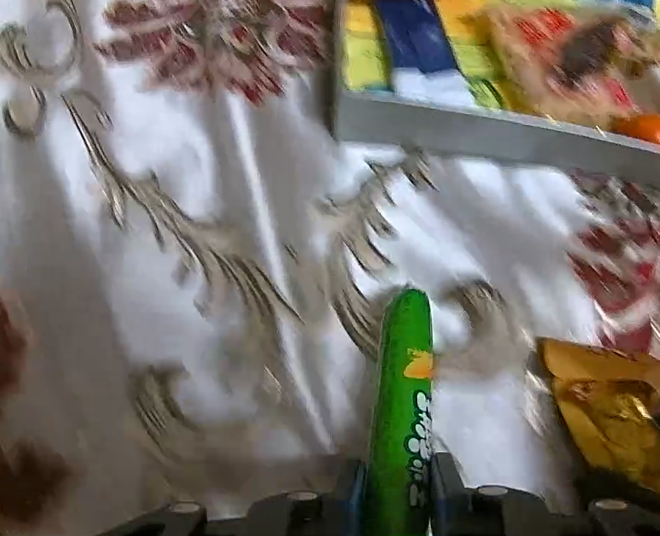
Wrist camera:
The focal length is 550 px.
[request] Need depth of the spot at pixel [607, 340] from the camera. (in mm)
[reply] 207 millimeters
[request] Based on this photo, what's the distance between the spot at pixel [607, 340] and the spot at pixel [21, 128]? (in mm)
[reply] 251 millimeters
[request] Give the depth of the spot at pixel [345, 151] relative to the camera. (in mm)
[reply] 252 millimeters
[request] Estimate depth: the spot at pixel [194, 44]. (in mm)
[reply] 262 millimeters
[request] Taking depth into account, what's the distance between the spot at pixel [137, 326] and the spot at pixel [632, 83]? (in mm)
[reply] 292 millimeters
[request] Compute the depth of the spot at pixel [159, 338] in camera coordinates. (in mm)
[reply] 184 millimeters
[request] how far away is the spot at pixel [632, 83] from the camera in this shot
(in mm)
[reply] 274 millimeters
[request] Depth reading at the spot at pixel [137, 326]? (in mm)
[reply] 183 millimeters
